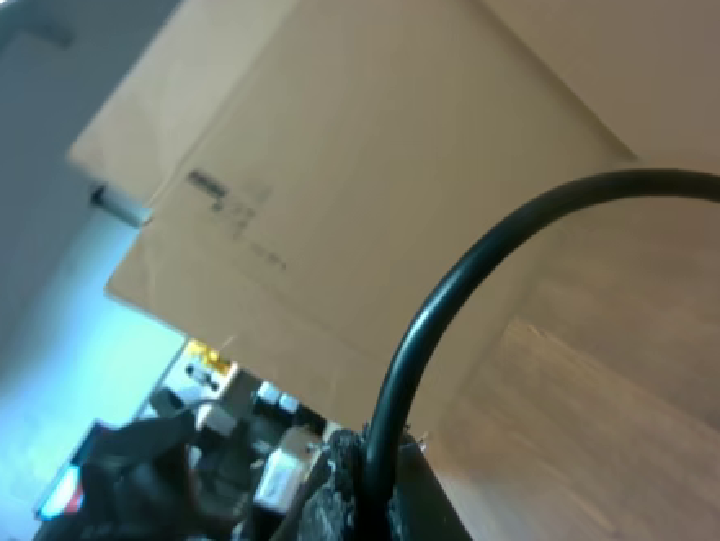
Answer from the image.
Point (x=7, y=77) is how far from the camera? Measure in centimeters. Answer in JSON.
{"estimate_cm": 335.7}
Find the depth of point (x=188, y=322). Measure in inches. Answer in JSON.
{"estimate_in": 37.9}
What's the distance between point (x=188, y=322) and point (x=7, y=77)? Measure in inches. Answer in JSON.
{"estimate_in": 130.3}
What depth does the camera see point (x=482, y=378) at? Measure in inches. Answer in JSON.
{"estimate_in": 40.8}
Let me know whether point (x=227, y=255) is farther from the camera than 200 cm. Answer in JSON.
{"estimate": false}
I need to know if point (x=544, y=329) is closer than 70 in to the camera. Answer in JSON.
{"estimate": true}
